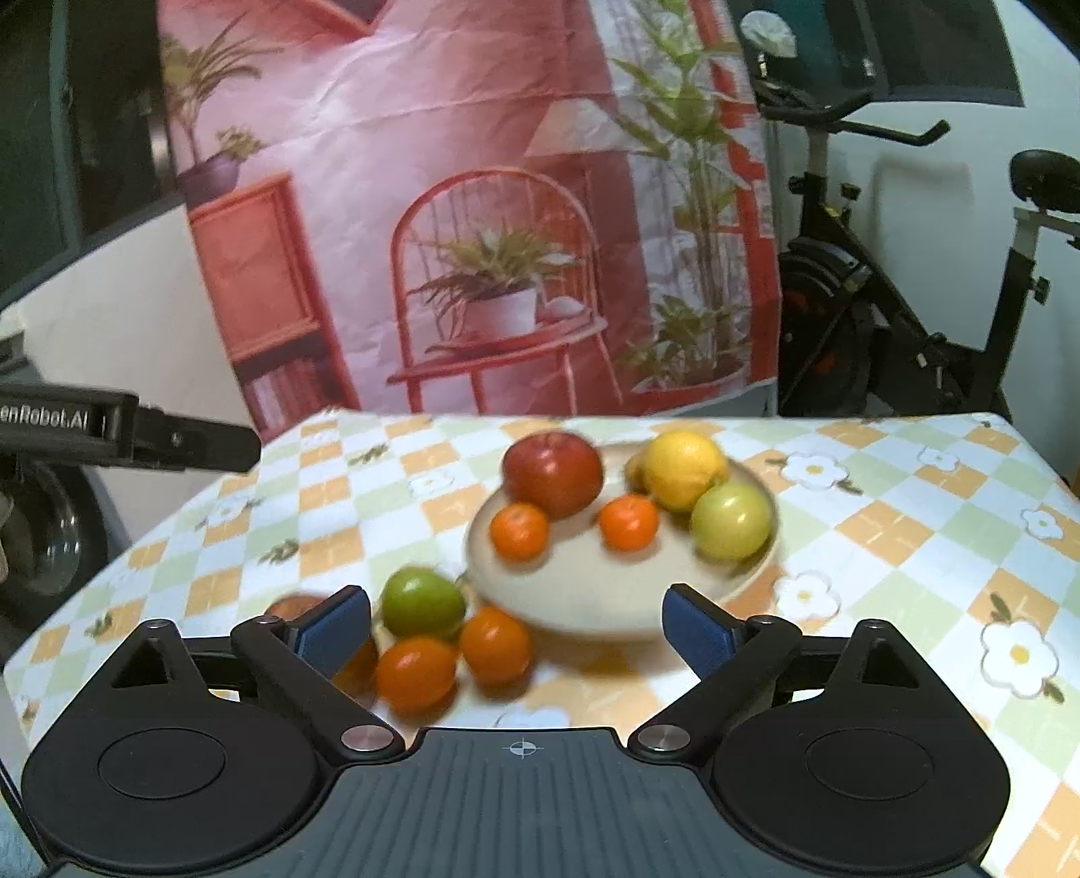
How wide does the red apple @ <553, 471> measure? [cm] That'd be about 6.8 centimetres.
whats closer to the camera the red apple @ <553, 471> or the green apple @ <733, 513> Should be the green apple.
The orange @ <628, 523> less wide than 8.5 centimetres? yes
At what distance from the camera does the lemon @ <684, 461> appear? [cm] The depth is 30.4 centimetres.
